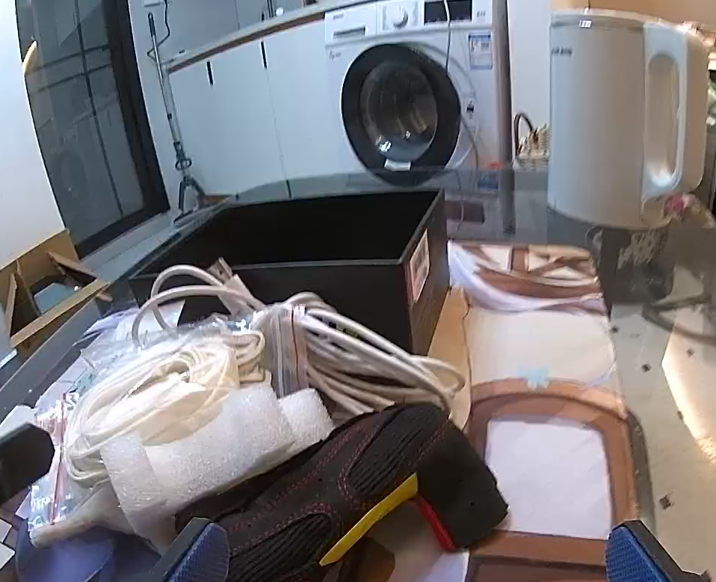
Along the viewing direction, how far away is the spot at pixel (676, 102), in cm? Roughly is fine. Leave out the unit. 33
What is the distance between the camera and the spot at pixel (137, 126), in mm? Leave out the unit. 2154
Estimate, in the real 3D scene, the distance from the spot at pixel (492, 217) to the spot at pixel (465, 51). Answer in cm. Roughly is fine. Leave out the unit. 97
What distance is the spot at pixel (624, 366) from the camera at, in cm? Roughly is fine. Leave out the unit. 23
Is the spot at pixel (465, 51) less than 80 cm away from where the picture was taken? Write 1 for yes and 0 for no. 0
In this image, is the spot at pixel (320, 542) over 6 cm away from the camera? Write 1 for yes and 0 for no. 1
